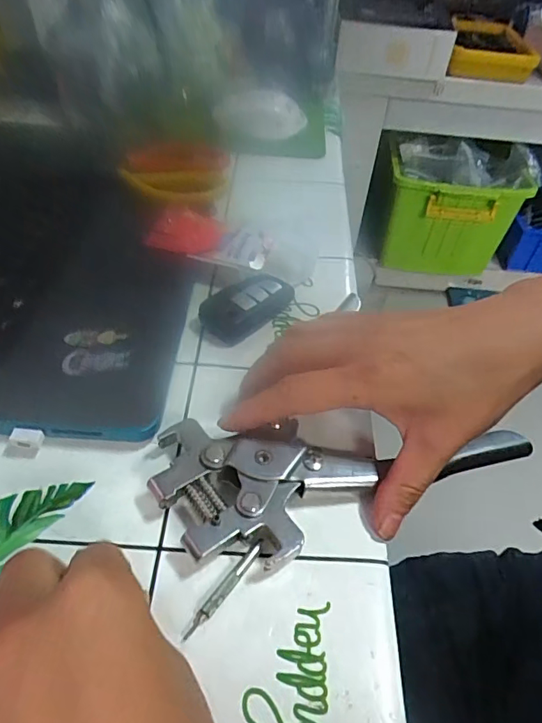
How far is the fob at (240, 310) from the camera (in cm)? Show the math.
Edges: (206, 332), (281, 280)
Actual span ~ 6.0 cm
Span in pixels = sqrt((281 - 206)**2 + (332 - 280)**2) = 91 px
Focal length ~ 500 px
Distance from the camera = focal length * actual span / span in pixels = 500 * 6.0 / 91 = 33.0 cm
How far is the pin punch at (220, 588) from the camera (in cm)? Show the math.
Edges: (262, 541), (181, 642)
Actual span ~ 5.6 cm
Span in pixels = sqrt((262 - 181)**2 + (642 - 541)**2) = 129 px
Distance from the camera = focal length * actual span / span in pixels = 500 * 5.6 / 129 = 21.7 cm
